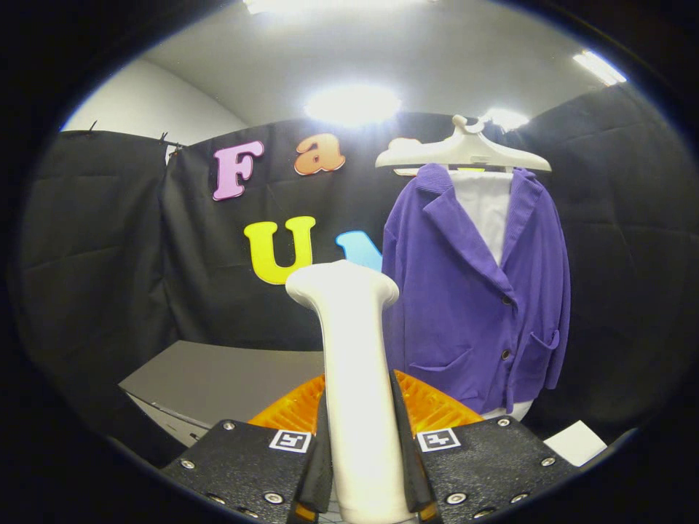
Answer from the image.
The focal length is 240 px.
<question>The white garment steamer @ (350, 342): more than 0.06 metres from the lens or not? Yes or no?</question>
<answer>Yes.</answer>
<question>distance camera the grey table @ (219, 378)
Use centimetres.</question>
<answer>About 37.5 centimetres from the camera.</answer>
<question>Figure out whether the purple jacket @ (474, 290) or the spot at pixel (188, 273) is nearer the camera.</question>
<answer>The purple jacket @ (474, 290), by the look of it.</answer>
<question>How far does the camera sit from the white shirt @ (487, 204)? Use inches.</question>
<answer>Somewhere near 14.0 inches.</answer>
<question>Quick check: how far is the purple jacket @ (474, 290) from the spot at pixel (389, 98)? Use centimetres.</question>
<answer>About 274.0 centimetres.</answer>
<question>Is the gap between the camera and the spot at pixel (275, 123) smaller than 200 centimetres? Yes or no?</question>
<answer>Yes.</answer>
